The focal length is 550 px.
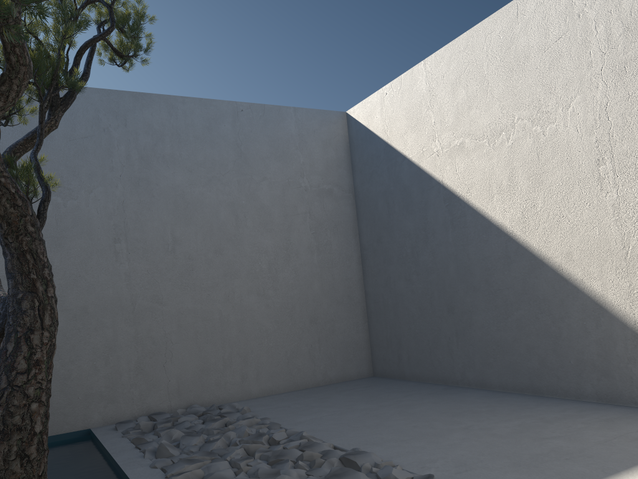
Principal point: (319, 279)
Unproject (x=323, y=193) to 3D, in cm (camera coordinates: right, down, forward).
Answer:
(4, -87, 553)

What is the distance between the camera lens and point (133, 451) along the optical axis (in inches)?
134

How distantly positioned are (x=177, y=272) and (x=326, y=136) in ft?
6.85

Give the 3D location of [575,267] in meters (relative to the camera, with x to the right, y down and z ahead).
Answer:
(1.65, -0.07, 3.55)

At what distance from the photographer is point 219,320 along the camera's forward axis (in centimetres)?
490

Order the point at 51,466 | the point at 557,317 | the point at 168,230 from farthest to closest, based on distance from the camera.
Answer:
the point at 168,230, the point at 557,317, the point at 51,466

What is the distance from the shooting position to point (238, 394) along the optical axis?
4.93 m

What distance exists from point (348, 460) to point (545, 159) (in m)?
2.40

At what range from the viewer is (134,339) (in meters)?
4.54

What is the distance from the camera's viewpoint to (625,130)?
321 cm

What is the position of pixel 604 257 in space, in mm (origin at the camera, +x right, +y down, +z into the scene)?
(1745, -132, 3374)

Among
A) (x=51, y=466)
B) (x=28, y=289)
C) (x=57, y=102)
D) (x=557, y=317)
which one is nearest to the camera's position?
(x=28, y=289)

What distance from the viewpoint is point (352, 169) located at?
5722 millimetres

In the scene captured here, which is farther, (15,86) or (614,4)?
(614,4)

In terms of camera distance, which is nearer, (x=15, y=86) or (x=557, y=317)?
(x=15, y=86)

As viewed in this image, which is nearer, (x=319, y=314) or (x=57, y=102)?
(x=57, y=102)

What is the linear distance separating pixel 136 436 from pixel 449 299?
8.64 feet

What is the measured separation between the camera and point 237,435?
11.5ft

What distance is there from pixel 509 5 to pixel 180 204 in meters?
3.00

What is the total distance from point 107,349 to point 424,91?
11.1ft

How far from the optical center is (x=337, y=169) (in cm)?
564

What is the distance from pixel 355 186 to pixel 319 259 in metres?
0.88

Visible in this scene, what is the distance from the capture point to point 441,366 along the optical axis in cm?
473
